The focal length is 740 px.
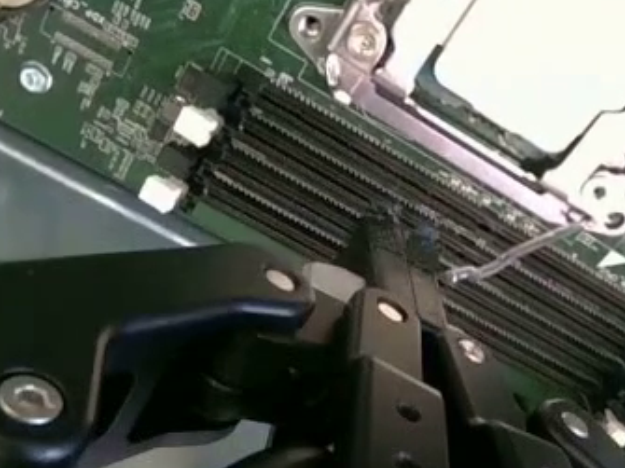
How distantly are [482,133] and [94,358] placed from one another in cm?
12.9

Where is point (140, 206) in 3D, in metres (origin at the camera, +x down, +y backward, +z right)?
(-0.007, -0.201, -0.046)

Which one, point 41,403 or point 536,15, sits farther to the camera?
point 536,15

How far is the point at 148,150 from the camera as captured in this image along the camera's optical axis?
0.20m

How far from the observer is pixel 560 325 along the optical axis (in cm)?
21.1

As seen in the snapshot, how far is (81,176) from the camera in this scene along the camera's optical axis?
0.650 ft

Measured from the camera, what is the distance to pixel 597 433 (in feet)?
0.38

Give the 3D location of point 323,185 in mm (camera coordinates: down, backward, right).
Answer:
(-12, -195, 3)

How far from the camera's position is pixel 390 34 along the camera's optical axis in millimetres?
172

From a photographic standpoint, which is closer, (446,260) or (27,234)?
(27,234)

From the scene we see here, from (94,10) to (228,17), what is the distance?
32 mm

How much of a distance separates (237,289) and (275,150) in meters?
0.09

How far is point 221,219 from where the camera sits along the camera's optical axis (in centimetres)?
20.2

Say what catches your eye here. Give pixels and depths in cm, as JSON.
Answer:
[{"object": "thin locking lever", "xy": [519, 252], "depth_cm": 20.0}, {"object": "cpu cover", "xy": [388, 17], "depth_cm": 17.0}]

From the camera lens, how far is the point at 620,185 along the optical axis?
0.18 metres

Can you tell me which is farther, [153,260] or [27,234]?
[27,234]

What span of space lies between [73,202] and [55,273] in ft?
0.34

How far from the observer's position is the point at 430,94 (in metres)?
0.18
